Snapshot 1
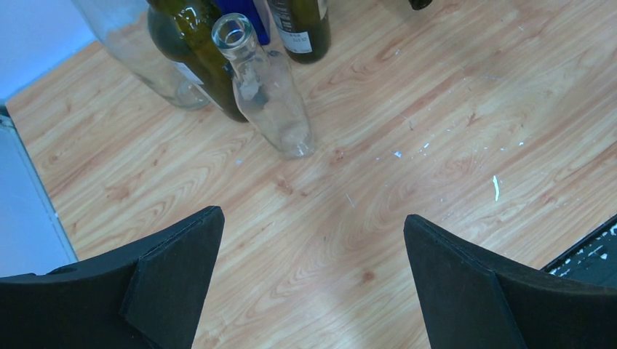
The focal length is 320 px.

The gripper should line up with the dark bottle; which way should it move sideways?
Left.
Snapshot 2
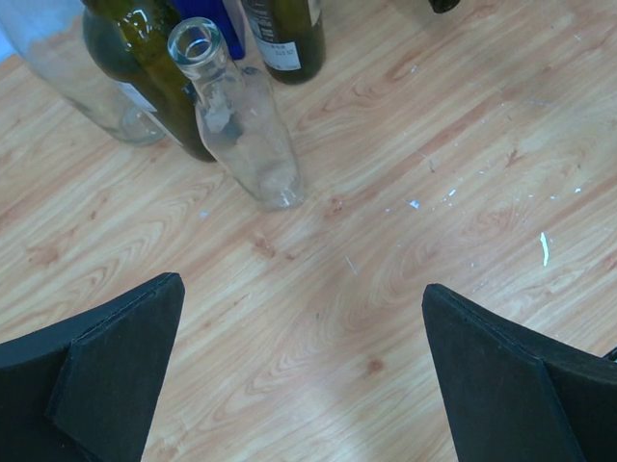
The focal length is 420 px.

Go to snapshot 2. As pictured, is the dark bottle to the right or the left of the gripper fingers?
Left.
